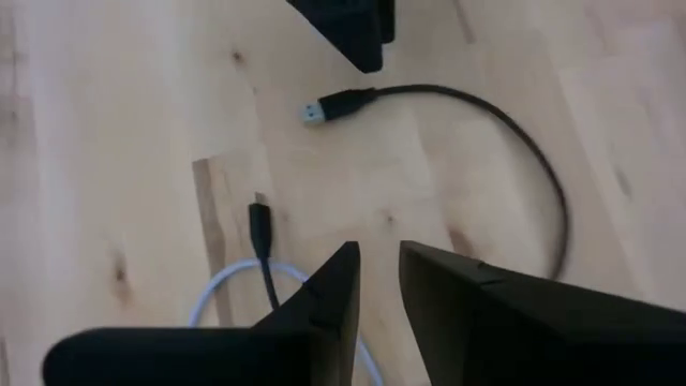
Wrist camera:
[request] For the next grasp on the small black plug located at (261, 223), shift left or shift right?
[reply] Left.
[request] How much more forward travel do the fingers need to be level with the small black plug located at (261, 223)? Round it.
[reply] 3 in.
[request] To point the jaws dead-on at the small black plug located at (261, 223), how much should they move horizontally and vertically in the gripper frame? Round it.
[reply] 2 in left; 1 in down.
